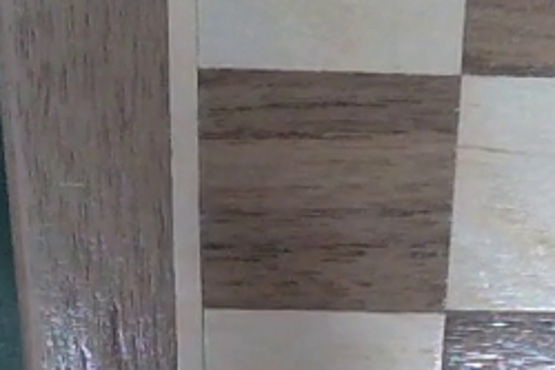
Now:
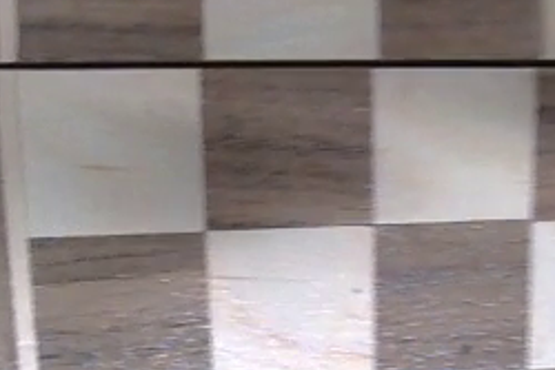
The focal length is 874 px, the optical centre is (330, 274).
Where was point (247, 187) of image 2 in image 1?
[531, 10]
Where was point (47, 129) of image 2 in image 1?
out of view
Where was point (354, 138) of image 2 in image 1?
out of view
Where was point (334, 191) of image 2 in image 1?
out of view
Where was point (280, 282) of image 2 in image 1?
out of view
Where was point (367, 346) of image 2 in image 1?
out of view
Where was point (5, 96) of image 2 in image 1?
out of view
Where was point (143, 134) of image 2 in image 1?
out of view
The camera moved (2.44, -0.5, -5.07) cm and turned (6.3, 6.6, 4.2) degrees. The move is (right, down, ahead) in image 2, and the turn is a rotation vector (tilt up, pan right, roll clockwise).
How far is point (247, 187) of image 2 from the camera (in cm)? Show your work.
Same point in image 1: (531, 10)
Lens distortion: small
Without the rotation = (531, 10) rotated by (-6.3, -6.6, -4.2) degrees = (408, 106)
Parallax in x = 408 − 247 = 161 px
Pixels from centre = 408 − 330 = 78 px
Depth = (focal length × move right − pixels from centre × move ahead) / parallax = (874 × 2.44 − 78 × (-5.07)) / 161 = (2132.56 − (-395.46)) / 161 = 2528.02 / 161 = 15.7 cm
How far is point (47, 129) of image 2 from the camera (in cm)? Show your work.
Same point in image 1: out of view, so can't triangulate
Estimated depth ≈ 14.9 cm
